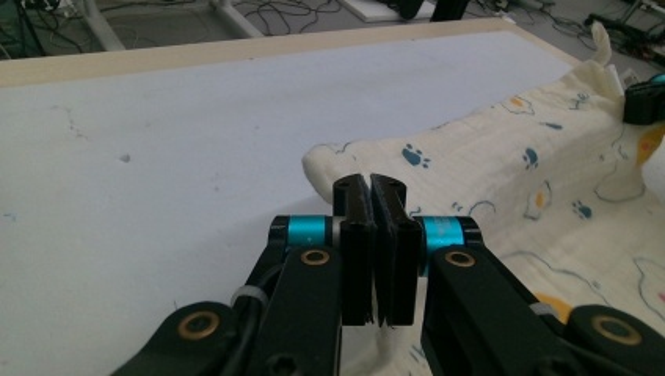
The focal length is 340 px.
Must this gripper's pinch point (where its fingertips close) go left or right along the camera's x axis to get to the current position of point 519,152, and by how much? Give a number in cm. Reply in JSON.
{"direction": "right", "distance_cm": 10.1}

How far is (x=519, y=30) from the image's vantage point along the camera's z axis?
1.657 feet

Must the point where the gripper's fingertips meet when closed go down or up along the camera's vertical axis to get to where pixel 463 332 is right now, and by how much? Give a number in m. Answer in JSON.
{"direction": "down", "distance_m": 0.018}

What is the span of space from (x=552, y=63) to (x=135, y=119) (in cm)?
47.9

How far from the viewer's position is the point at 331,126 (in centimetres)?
26.1

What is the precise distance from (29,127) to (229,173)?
12.5 cm

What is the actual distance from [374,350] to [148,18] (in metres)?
1.94

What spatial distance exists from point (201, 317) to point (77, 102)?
0.791 feet

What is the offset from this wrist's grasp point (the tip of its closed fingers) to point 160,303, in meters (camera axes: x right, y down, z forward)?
(-0.087, 0.044, 0.039)

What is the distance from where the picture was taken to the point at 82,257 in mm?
159

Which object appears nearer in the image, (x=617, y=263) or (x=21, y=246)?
(x=21, y=246)

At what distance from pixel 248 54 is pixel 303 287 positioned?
0.29 meters

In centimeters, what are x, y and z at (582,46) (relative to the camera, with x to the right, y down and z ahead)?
(187.5, -106.6, 253.4)

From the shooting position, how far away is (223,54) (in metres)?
0.30

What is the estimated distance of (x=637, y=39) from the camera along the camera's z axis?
2660mm

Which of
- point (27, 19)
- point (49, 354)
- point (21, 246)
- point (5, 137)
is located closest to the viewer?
point (49, 354)

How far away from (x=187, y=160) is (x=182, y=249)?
0.07 m

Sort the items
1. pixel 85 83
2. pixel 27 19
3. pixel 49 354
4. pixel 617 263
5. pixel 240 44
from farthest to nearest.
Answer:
pixel 27 19 > pixel 240 44 > pixel 85 83 > pixel 617 263 > pixel 49 354

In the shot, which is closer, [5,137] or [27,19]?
[5,137]

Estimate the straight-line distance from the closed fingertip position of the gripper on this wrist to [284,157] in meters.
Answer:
0.13

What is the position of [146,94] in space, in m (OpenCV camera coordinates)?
(-0.136, -0.068, 0.247)

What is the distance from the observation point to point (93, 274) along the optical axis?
155mm

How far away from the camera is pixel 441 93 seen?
1.071ft

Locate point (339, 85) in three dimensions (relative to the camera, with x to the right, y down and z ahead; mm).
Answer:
(6, -91, 303)

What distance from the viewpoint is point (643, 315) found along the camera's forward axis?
0.20 metres

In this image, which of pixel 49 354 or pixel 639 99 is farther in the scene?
pixel 639 99

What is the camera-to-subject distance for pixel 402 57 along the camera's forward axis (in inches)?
14.37
